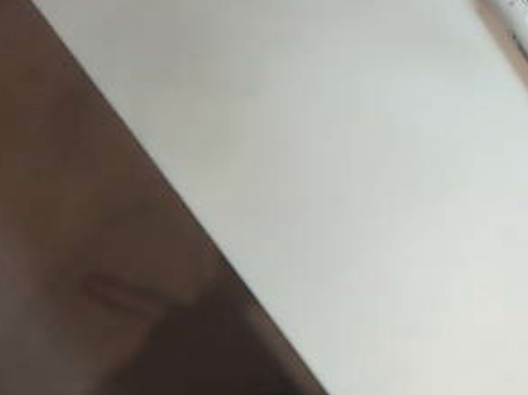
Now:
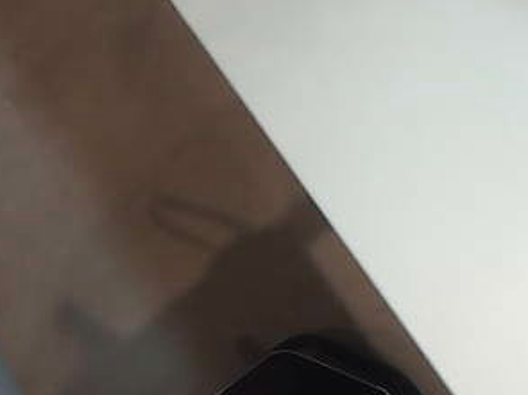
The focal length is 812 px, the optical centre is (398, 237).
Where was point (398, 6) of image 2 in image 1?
[318, 91]
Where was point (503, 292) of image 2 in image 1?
[427, 364]
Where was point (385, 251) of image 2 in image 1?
[312, 328]
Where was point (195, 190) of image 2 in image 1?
[133, 259]
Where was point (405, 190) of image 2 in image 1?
[330, 267]
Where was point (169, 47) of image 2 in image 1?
[104, 117]
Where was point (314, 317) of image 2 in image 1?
[257, 383]
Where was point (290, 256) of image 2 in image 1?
[232, 322]
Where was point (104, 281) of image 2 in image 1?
[39, 356]
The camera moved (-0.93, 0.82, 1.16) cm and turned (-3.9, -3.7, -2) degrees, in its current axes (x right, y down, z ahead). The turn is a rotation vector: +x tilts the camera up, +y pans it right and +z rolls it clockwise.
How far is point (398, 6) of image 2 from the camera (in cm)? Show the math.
Same point in image 1: (318, 91)
Lens distortion: small
With the camera's turn undone = (318, 91) rotated by (3.9, 3.7, 2) degrees = (376, 32)
Disparity in y = 32 - 6 = 26 px
Pixels from centre = 32 - 237 = -205 px
Depth = (focal length × move down - pixels from centre × move ahead) / disparity = (812 × 0.82 - (-205) × 1.16) / 26 = (665.84 - (-237.8)) / 26 = 903.64 / 26 = 34.8 cm
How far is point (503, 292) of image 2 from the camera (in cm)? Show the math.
Same point in image 1: (427, 364)
Lens distortion: small
With the camera's turn undone = (427, 364) rotated by (3.9, 3.7, 2) degrees = (476, 310)
Disparity in x = 476 - 503 = -27 px
Pixels from centre = 476 - 398 = 78 px
Depth = (focal length × move right - pixels from centre × move ahead) / disparity = (812 × (-0.93) - 78 × 1.16) / (-27) = (-755.16 - 90.48) / (-27) = -845.64 / (-27) = 31.3 cm
